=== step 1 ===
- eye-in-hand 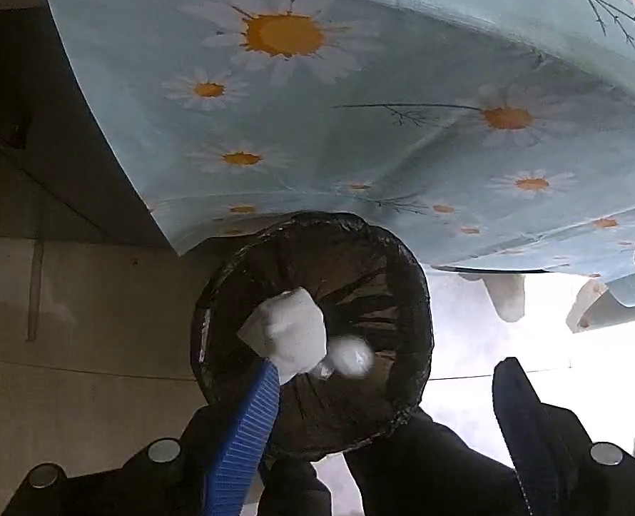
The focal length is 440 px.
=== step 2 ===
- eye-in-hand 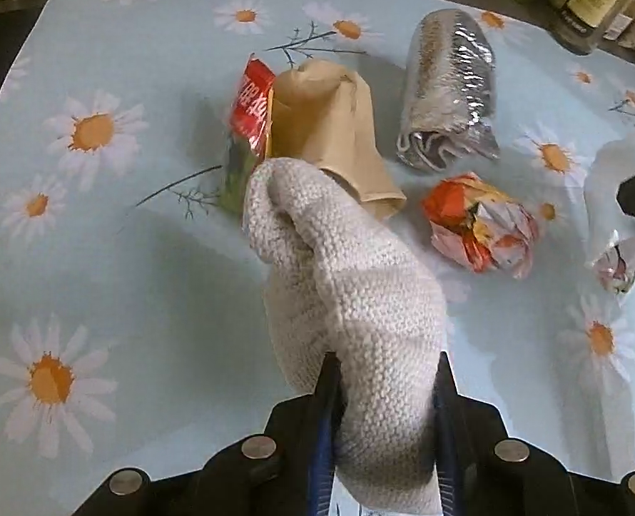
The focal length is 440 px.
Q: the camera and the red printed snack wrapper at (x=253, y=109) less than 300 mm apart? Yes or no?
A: Yes.
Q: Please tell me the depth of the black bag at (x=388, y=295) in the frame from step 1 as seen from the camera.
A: About 494 mm.
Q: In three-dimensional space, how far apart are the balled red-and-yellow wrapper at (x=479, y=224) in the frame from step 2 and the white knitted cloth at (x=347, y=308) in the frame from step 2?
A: About 126 mm.
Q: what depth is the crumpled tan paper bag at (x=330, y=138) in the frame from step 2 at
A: About 184 mm.
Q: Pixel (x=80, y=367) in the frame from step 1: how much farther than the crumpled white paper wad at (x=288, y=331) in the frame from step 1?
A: About 364 mm.
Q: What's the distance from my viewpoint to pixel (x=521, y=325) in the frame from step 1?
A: About 1102 mm.
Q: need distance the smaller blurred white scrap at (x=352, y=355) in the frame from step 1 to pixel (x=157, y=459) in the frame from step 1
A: About 438 mm.
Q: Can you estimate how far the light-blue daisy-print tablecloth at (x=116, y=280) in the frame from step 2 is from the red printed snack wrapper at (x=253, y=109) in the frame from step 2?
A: About 101 mm.
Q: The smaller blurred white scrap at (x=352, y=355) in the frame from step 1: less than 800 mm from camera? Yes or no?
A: Yes.
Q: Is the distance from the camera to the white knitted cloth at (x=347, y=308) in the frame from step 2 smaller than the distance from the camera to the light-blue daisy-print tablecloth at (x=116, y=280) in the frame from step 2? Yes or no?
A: Yes.
